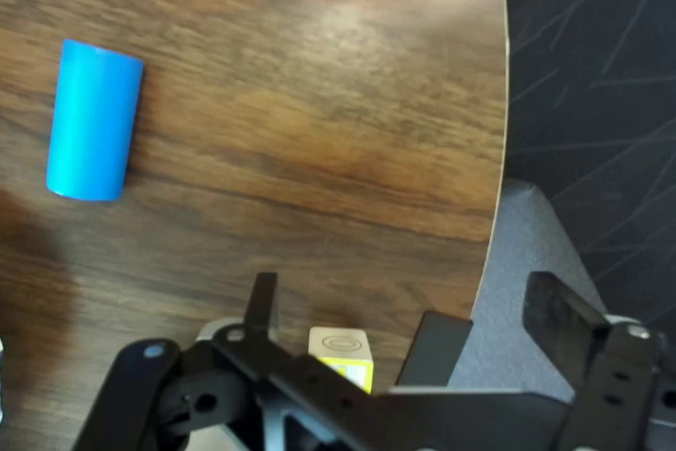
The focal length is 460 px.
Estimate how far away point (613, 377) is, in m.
0.091
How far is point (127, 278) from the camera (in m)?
0.228
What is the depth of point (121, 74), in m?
0.180
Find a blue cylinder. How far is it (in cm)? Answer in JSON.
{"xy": [99, 72], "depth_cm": 17.6}
